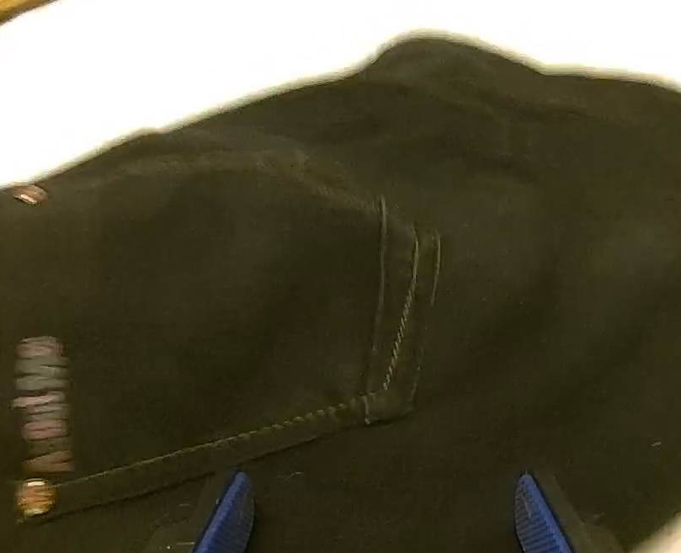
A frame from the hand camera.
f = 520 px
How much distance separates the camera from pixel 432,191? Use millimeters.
192 mm.
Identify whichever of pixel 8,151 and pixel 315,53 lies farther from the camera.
Pixel 315,53.
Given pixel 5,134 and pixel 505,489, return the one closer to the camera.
Pixel 505,489.
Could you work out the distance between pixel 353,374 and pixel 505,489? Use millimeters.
58 mm.
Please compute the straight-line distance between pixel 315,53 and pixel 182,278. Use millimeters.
244 mm.
